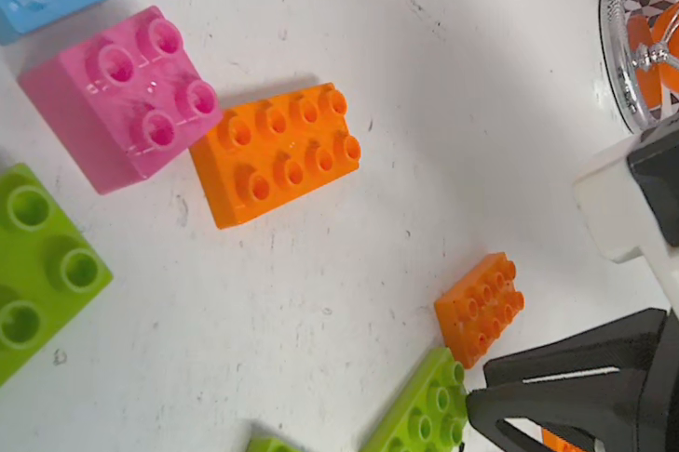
### Distance, the orange brick seen at (281, 143) to the pink square seen at (119, 93)? Tell me briefly.
Best guess: 65mm.

### Which is at less depth: the pink square seen at (119, 93) or the orange brick seen at (281, 143)? Answer in a sentence.
The nearer one is the pink square.

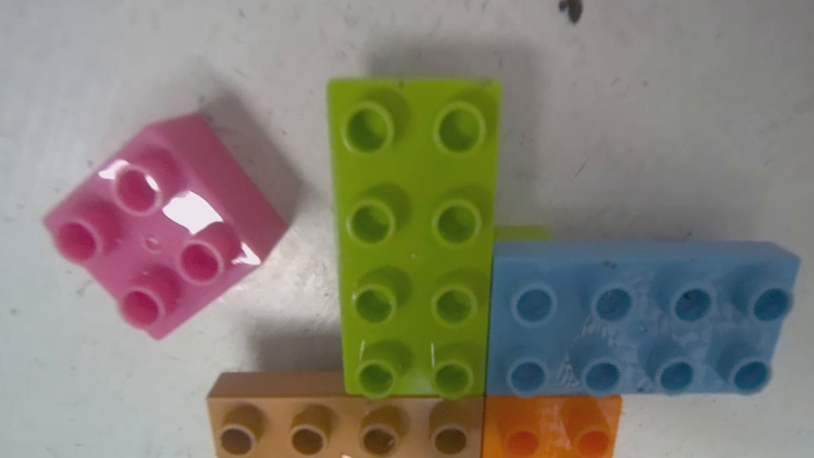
### Distance, the pink square lego brick seen at (167, 222) to the lime green brick seen at (413, 132)? Tell me briefly.
Best guess: 50mm.

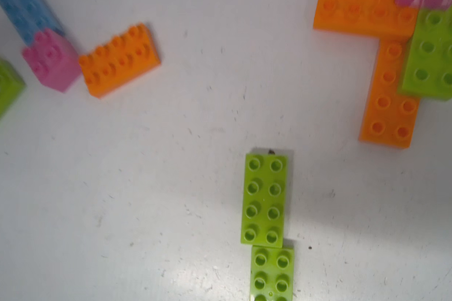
### Distance, the blue brick seen at (20, 0) to the pink brick seen at (49, 55)? Tell me briefly.
Best guess: 65mm.

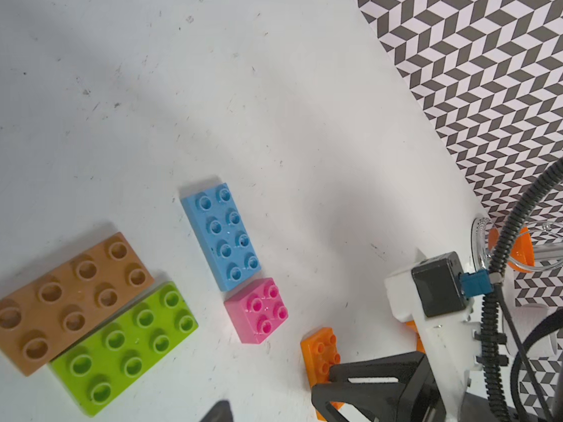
### Distance, the lime green brick seen at (119, 353) to the blue brick seen at (213, 213)? Tell me briefly.
Best guess: 95mm.

